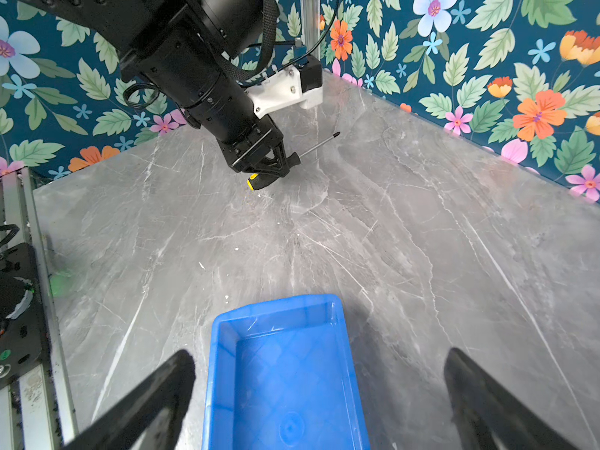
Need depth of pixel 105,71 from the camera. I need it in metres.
0.556 metres

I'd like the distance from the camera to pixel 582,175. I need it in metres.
0.391 metres

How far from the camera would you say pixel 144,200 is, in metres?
0.474 metres

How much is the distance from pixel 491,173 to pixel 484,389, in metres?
0.498 metres

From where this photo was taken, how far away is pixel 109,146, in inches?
25.0 inches

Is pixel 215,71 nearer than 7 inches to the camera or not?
no

